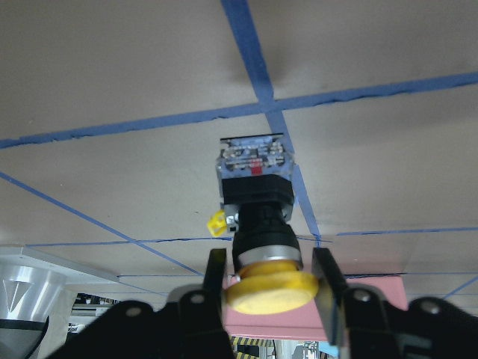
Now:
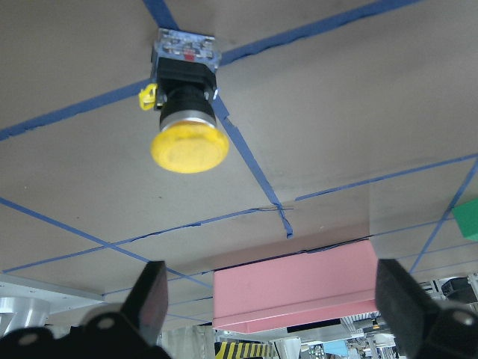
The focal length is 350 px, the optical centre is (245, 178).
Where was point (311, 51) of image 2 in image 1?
[411, 108]
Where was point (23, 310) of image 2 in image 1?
[40, 280]
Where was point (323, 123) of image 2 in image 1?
[396, 175]
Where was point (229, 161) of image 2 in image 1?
hidden
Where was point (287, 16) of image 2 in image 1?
[398, 70]
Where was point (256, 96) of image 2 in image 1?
[330, 141]
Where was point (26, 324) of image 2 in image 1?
[41, 296]
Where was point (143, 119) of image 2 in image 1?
[198, 144]
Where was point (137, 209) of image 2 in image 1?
[170, 218]
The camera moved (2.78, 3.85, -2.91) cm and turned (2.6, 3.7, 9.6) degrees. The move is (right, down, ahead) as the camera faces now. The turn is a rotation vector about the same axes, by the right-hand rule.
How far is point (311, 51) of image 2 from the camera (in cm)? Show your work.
In image 1: (411, 108)
Lens distortion: small
With the camera's turn undone = (411, 108) rotated by (-2.6, -3.7, -9.6) degrees = (371, 102)
Parallax in x = 371 - 311 = 60 px
Pixels from centre = 371 - 245 = 126 px
Depth = (focal length × move right - pixels from centre × move ahead) / parallax = (350 × 2.78 - 126 × (-2.91)) / 60 = (973 - (-366.66)) / 60 = 1339.66 / 60 = 22.3 cm
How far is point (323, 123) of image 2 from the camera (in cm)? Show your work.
In image 1: (396, 175)
Lens distortion: small
With the camera's turn undone = (396, 175) rotated by (-2.6, -3.7, -9.6) degrees = (369, 168)
Parallax in x = 369 - 323 = 46 px
Pixels from centre = 369 - 245 = 124 px
Depth = (focal length × move right - pixels from centre × move ahead) / parallax = (350 × 2.78 - 124 × (-2.91)) / 46 = (973 - (-360.84)) / 46 = 1333.84 / 46 = 29.0 cm
